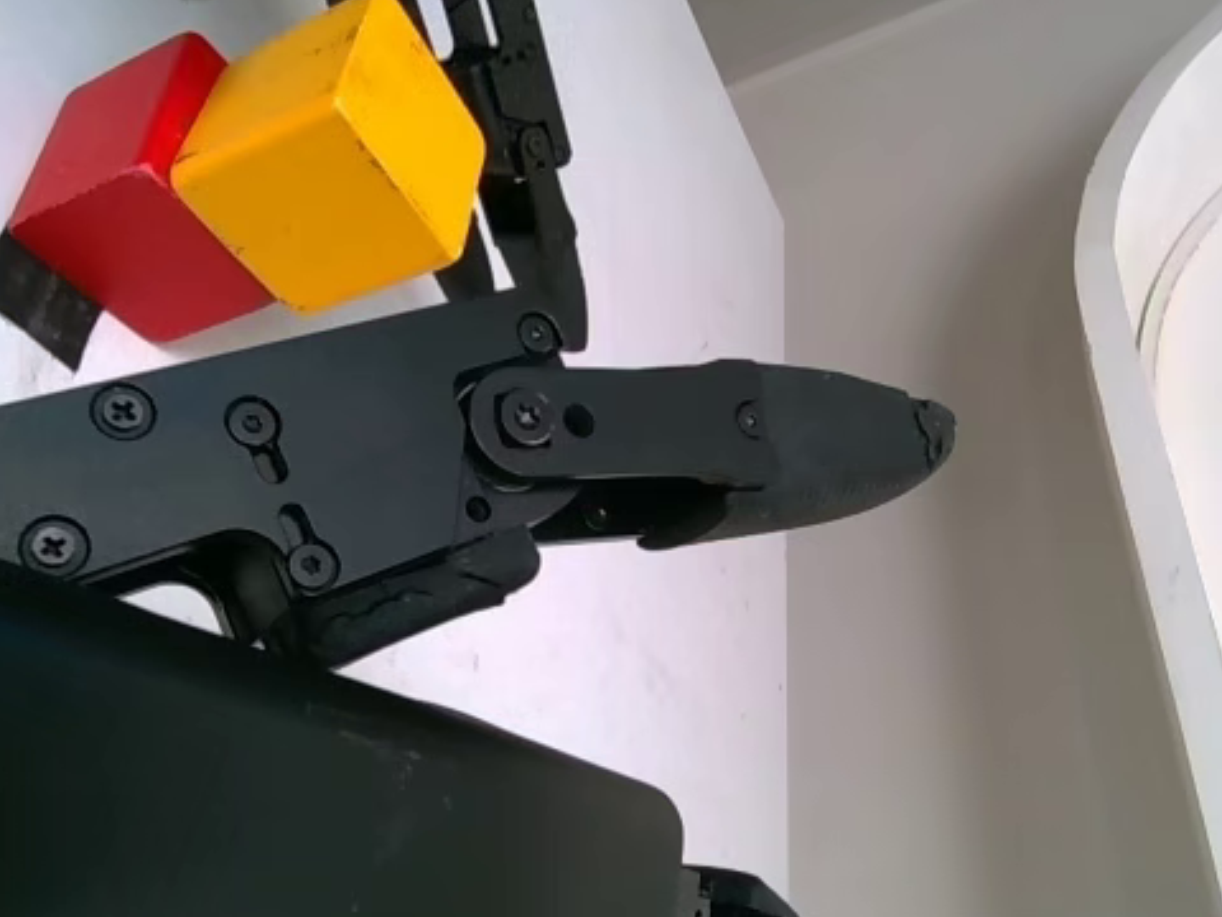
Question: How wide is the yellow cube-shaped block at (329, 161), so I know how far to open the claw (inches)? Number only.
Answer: 2.6

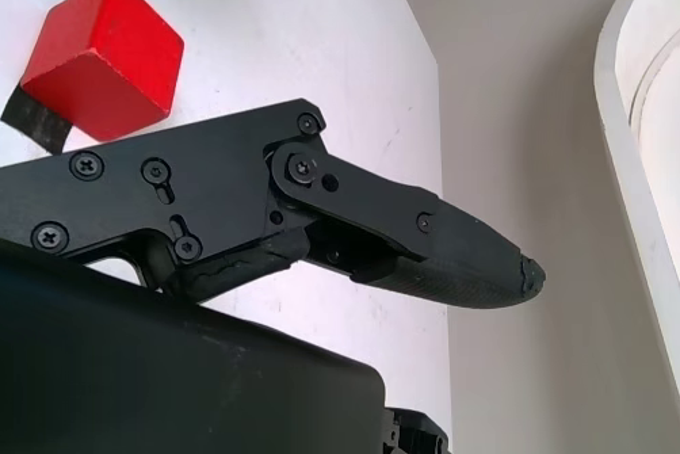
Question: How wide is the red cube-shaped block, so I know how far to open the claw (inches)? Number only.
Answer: 2.9

